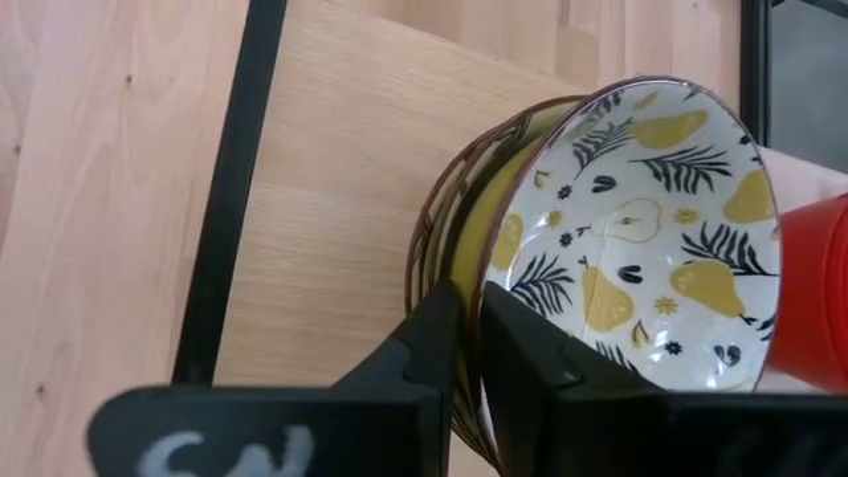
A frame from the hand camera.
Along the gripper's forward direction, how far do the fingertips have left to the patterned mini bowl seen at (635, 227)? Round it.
2 in.
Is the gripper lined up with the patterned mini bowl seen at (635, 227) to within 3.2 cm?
Nope
